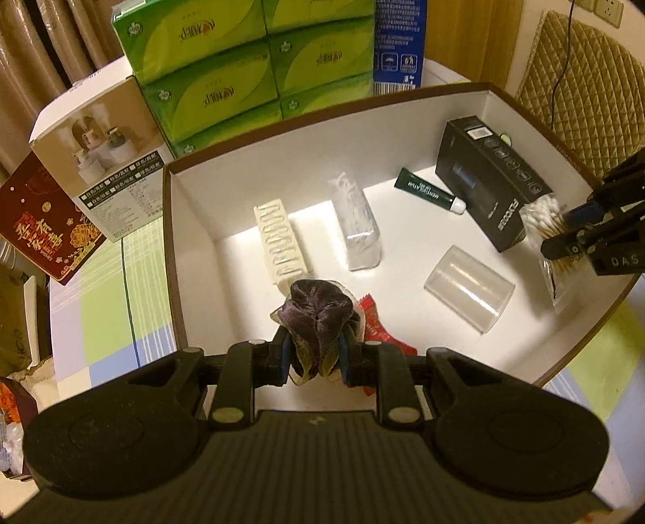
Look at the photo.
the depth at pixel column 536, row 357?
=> 20.5 cm.
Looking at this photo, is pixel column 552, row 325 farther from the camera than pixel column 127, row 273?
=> No.
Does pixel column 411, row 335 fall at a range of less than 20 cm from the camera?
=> No.
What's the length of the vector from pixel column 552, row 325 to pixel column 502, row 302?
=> 8.1 cm.
